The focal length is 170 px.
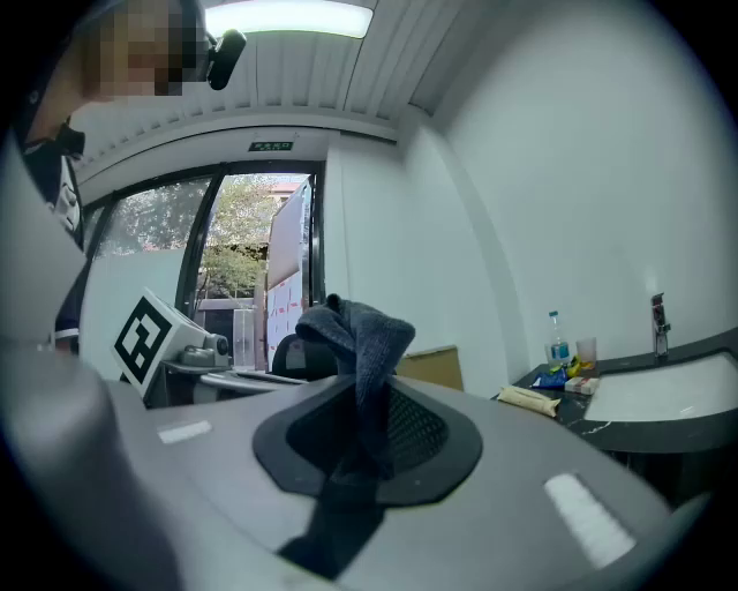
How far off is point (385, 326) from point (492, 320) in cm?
71.7

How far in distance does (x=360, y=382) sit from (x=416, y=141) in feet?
5.06

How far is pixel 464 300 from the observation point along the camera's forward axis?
2.507 ft

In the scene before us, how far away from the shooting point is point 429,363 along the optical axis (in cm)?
74.9

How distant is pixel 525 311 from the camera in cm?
63.5

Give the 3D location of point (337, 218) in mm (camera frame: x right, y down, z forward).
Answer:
(-183, -403, 905)

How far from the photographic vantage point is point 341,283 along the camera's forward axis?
0.81 meters

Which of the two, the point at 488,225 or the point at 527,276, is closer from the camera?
the point at 527,276

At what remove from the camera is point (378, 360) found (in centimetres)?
9.4

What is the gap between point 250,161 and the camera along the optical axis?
1.33 m

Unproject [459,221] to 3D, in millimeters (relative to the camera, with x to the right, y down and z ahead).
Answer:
(438, -351, 769)

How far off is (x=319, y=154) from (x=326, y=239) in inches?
45.82

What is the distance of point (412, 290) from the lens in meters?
0.90

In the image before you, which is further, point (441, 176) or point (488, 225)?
point (441, 176)

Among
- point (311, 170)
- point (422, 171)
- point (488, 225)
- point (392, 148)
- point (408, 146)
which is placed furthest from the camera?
point (311, 170)

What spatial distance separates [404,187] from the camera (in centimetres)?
113.1

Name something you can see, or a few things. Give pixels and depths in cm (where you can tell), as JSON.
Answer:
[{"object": "faucet", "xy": [659, 324]}, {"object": "cloth", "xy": [356, 343], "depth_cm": 10.1}]

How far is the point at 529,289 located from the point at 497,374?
15.74 inches
